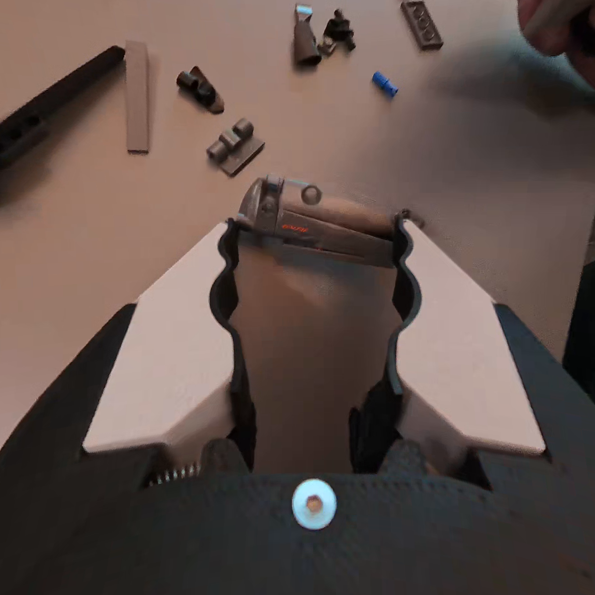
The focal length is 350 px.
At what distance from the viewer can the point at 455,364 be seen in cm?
7.4

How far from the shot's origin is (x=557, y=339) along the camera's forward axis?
0.18 m

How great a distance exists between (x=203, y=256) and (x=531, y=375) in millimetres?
90

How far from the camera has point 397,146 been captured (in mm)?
178

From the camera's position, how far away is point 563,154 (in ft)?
0.67

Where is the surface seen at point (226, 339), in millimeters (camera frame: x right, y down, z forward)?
(-16, 8, 83)

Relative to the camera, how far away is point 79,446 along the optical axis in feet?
0.21

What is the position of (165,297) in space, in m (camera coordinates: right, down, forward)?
(-0.034, -0.001, 0.095)

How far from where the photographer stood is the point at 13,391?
130mm

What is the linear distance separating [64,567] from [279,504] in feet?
0.09

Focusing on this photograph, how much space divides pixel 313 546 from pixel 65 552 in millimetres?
32

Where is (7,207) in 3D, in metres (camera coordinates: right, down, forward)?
(-0.108, -0.035, 0.135)

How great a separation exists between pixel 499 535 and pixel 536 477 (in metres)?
0.01

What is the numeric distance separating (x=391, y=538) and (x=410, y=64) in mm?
224

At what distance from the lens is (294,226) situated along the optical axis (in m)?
0.14

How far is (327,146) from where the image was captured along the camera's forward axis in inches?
6.66

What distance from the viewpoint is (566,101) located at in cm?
21.3
